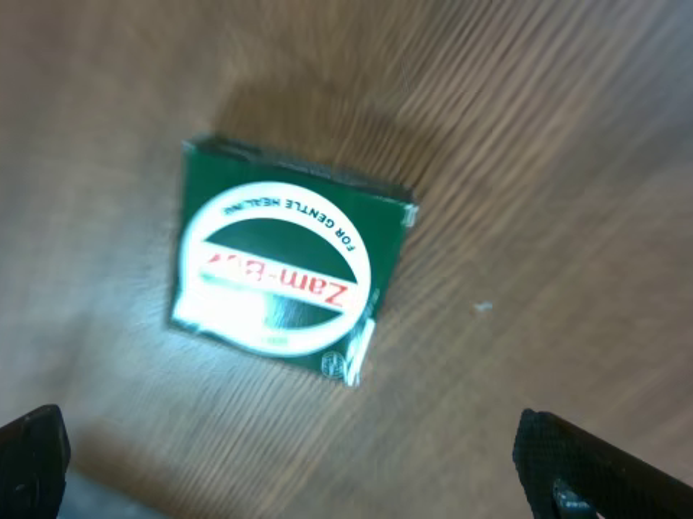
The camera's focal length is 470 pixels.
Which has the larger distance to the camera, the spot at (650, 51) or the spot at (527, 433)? When the spot at (650, 51) and the spot at (527, 433) are compared by camera distance, the farther is the spot at (650, 51).
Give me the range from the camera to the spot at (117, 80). The spot at (117, 80) is at a depth of 5.9 in.
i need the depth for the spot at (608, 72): The range from the camera to the spot at (608, 72) is 5.4 in.
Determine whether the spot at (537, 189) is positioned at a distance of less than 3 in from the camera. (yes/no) no
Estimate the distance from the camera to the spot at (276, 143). The distance from the camera to the spot at (276, 143) is 6.0 in.
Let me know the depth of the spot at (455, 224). From where the picture was taken, the spot at (455, 224) is about 6.2 in away.
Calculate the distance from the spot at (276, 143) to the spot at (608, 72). The spot at (608, 72) lies at a distance from the spot at (276, 143) of about 3.9 in.
